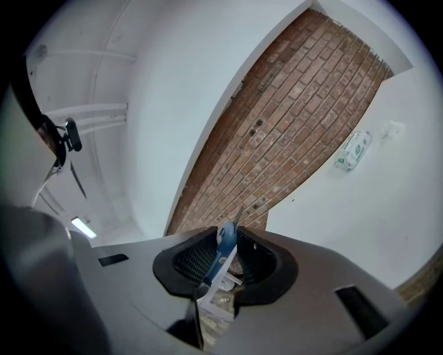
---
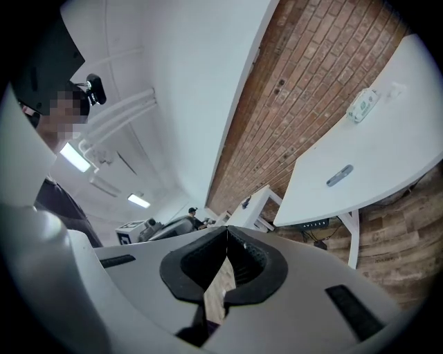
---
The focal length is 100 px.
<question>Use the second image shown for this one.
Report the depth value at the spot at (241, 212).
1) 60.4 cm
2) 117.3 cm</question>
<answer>2</answer>
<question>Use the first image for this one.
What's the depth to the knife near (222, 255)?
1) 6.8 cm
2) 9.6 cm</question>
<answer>2</answer>
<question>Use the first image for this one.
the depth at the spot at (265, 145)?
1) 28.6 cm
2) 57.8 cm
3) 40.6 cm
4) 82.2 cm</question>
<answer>2</answer>
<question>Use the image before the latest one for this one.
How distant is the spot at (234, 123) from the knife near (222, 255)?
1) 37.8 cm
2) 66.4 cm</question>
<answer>2</answer>
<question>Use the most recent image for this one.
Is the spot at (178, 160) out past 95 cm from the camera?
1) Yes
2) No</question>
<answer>1</answer>
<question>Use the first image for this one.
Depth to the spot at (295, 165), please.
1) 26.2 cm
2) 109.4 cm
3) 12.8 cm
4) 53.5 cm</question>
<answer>4</answer>
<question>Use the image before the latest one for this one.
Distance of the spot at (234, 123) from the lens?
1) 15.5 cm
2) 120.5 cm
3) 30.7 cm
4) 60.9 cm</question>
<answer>4</answer>
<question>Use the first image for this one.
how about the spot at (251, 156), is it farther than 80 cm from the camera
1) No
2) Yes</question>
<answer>1</answer>
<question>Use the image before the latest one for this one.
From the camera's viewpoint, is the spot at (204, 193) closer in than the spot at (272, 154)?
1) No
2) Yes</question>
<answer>1</answer>
